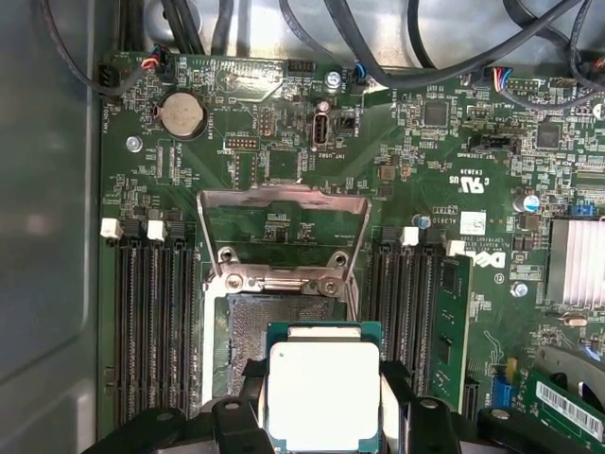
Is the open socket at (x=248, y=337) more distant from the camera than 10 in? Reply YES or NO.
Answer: NO
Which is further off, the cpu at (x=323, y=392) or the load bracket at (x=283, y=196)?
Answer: The load bracket
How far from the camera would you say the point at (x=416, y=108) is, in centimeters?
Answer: ~18.5 cm
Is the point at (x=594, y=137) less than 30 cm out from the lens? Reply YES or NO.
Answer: YES
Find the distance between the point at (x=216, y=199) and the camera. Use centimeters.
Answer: ~18.3 cm
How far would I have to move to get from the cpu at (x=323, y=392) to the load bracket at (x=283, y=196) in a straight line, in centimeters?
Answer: ~9.2 cm
